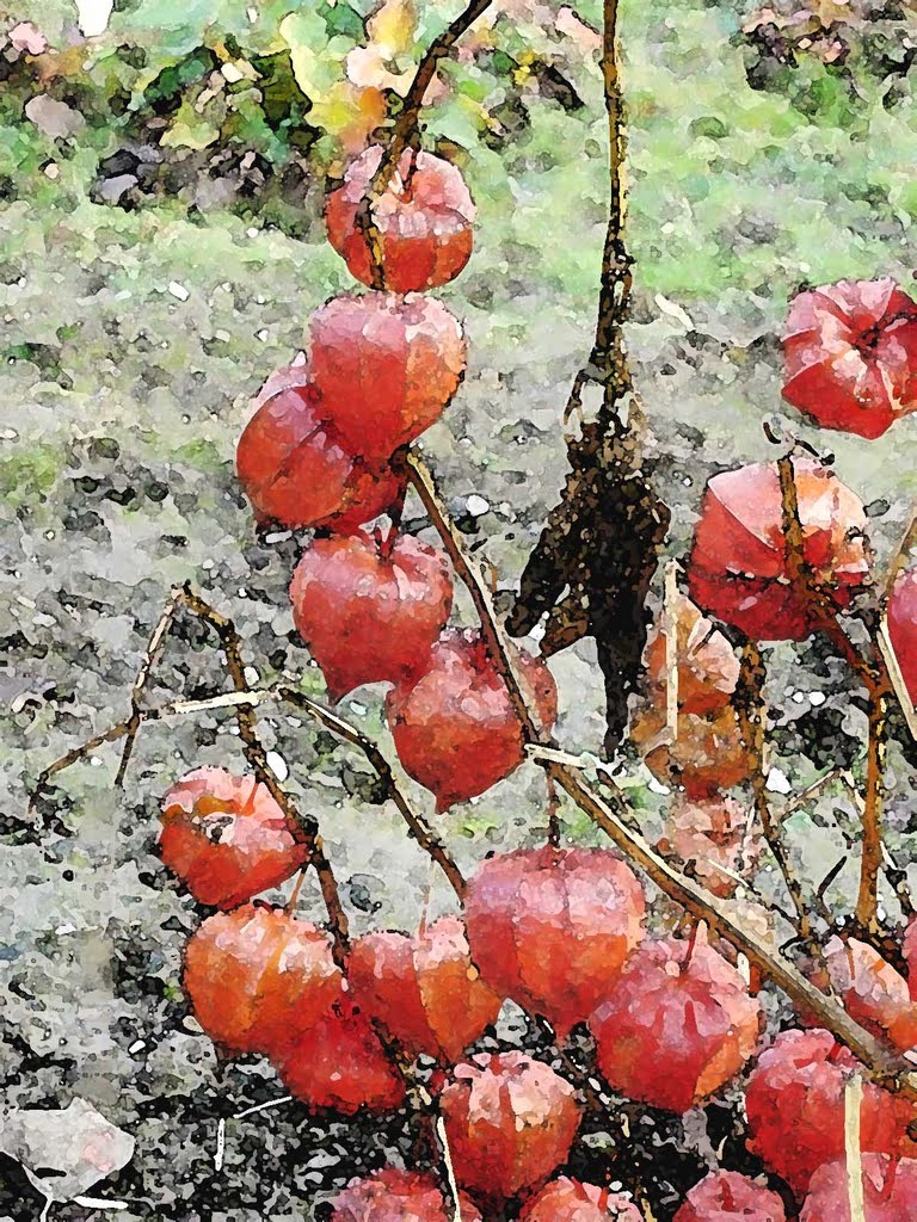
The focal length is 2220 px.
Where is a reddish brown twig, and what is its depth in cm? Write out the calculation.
Pixel: (759, 777)
Opposite edges: (743, 646), (806, 946)
Span in the image = sqrt((806 - 743)^2 + (946 - 646)^2) = 307 px
Actual span ≈ 9.1 cm
Depth = focal length * actual span / span in the image = 2220 * 9.1 / 307 = 65.8 cm
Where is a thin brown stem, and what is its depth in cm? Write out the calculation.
Pixel: (315, 714)
Opposite edges: (143, 710), (448, 850)
Span in the image = sqrt((448 - 143)^2 + (850 - 710)^2) = 336 px
Actual span ≈ 9.6 cm
Depth = focal length * actual span / span in the image = 2220 * 9.6 / 336 = 63.4 cm
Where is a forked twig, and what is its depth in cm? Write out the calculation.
Pixel: (873, 693)
Opposite edges: (788, 455), (877, 934)
Span in the image = sqrt((877 - 788)^2 + (934 - 455)^2) = 487 px
Actual span ≈ 13.2 cm
Depth = focal length * actual span / span in the image = 2220 * 13.2 / 487 = 60.2 cm
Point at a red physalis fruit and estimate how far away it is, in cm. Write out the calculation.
Pixel: (553, 927)
Opposite edges: (490, 983), (628, 866)
Span in the image = sqrt((628 - 490)^2 + (983 - 866)^2) = 181 px
Actual span ≈ 4.8 cm
Depth = focal length * actual span / span in the image = 2220 * 4.8 / 181 = 58.9 cm
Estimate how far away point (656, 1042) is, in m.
0.62
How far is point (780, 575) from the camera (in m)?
0.59
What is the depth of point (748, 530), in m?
0.59
